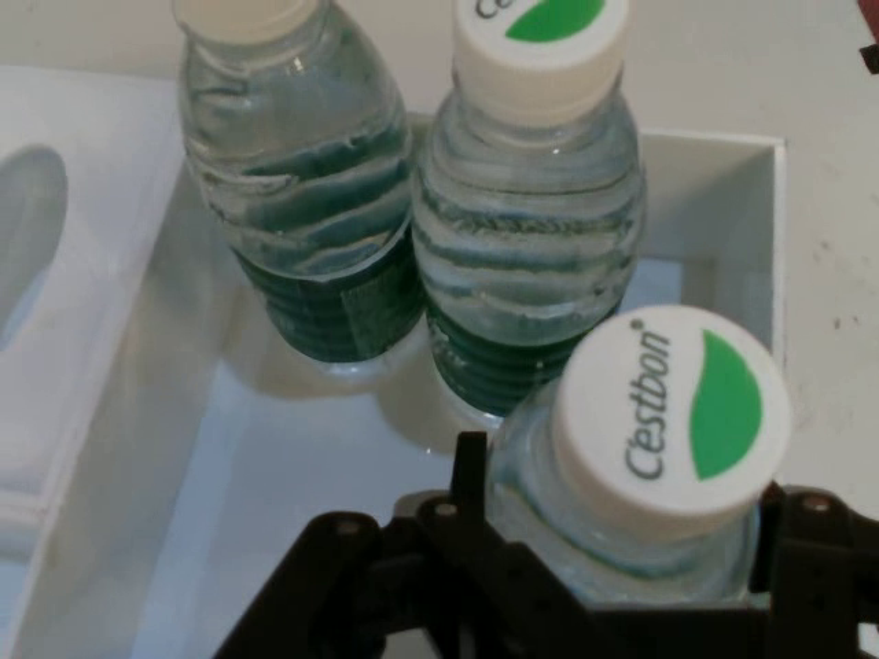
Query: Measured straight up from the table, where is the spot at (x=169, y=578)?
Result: ~0.0 centimeters
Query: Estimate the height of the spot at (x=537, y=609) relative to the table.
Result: ~19.9 centimeters
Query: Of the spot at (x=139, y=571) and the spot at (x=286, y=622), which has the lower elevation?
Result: the spot at (x=139, y=571)
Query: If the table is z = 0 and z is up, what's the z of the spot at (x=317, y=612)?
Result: ~19.2 centimeters
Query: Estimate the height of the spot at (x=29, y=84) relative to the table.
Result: ~7.8 centimeters
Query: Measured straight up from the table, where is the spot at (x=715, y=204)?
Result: ~4.5 centimeters
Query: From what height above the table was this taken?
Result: ~30.6 centimeters
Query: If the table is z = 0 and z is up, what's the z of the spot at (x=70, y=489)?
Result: ~7.9 centimeters
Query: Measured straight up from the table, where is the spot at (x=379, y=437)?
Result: ~0.0 centimeters
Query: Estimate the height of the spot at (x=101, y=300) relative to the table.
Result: ~8.0 centimeters
